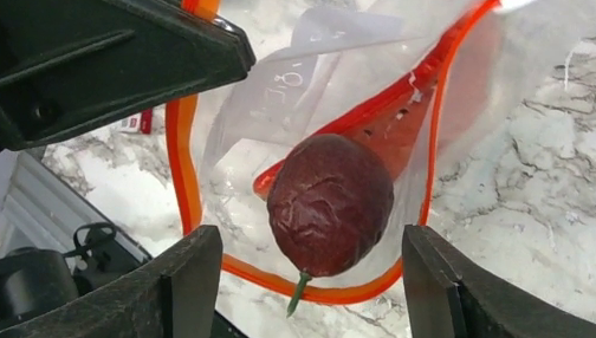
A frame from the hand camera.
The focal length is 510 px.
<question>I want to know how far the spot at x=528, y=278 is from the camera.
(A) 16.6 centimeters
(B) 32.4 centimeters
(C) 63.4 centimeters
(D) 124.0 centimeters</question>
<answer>B</answer>
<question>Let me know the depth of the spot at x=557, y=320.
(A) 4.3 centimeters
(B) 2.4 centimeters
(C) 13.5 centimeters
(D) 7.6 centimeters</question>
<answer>D</answer>
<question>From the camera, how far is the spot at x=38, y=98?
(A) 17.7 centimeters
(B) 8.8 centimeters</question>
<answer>A</answer>
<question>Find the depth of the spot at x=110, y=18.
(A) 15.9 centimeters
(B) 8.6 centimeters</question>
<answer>A</answer>
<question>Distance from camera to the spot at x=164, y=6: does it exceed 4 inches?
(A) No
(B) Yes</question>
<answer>B</answer>
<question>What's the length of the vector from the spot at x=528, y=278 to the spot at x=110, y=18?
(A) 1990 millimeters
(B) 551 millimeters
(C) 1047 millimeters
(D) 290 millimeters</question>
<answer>D</answer>
